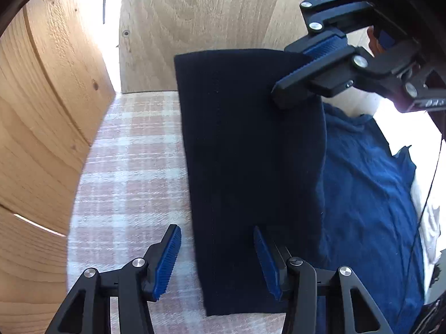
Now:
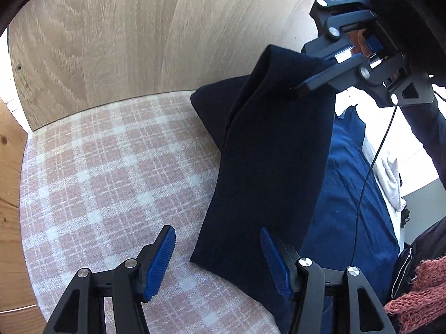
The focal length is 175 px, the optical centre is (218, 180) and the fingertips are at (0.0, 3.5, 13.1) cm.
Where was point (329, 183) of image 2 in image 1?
[379, 211]
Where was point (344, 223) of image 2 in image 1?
[386, 252]
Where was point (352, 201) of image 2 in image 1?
[396, 235]
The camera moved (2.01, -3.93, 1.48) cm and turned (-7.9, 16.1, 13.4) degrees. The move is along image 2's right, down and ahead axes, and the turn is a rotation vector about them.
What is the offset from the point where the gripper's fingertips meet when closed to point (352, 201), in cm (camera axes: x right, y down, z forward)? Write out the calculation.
Match in image 1: (396, 235)
Lens distortion: too large to triangulate
Depth ≈ 24.6 cm
Right of the camera ≈ 24.3 cm
Down from the camera ≈ 3.8 cm
Offset = (right, down, depth) − fingertips = (24.3, 3.8, 24.6) − (0.0, 3.5, 13.1) = (24.3, 0.3, 11.5) cm
Is that point where the fingertips would close? no
